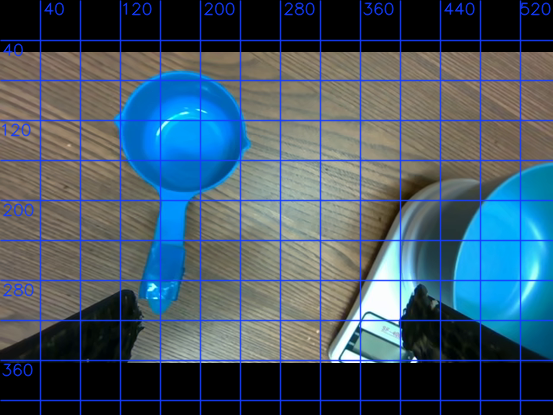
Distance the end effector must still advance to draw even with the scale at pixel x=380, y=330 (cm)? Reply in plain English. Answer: Estimated 11.1 cm.
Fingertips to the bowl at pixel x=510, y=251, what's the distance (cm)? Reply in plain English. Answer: 27.8 cm away.
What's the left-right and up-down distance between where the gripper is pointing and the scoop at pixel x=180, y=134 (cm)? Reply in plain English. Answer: That's 8.4 cm to the left and 2.3 cm up.
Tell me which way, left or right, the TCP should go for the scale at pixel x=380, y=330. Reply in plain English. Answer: Confirmed: right.
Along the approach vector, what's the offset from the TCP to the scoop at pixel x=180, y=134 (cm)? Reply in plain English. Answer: Roughly 17.5 cm ahead of the tips.
